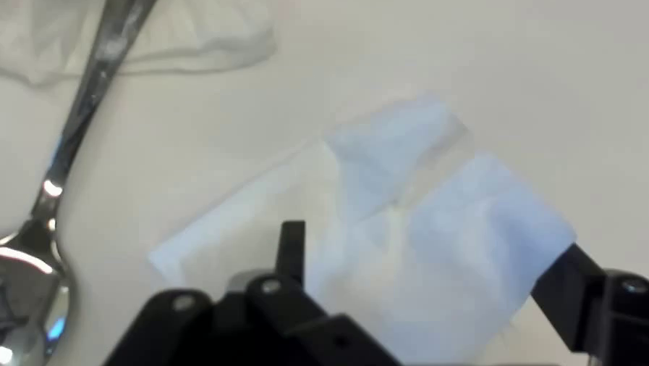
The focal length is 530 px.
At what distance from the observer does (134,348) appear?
0.321 feet

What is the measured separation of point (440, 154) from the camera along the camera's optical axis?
0.190 m

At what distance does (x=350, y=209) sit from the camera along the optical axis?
18.1cm

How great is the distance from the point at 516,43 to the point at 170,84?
123mm

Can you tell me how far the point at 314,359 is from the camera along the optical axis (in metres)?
0.089

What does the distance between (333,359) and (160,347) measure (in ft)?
0.109

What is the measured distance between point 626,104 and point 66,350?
22.2cm

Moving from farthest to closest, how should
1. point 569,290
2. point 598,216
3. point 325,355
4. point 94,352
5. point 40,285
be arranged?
1. point 598,216
2. point 94,352
3. point 40,285
4. point 569,290
5. point 325,355

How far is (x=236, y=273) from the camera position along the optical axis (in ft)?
0.584

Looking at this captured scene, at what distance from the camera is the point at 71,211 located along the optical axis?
17.0 cm

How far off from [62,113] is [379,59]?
105 mm

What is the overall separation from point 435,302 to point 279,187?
0.067 m

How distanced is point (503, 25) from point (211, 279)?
0.448 ft

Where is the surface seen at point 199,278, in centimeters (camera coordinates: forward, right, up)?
(17.7, -4.2, -3.2)

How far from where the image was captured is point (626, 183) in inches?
8.28

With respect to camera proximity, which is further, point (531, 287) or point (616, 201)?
point (616, 201)

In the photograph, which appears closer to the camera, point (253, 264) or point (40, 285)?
point (40, 285)

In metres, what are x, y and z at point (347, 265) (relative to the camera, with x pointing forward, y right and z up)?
(0.183, 0.008, -0.028)

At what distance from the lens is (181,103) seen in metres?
0.174

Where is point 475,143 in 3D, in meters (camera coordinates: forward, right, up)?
(0.195, 0.055, 0.014)

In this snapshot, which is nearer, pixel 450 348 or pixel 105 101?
pixel 105 101

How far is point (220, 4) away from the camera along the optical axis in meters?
0.169

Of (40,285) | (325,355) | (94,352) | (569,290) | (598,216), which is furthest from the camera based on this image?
(598,216)
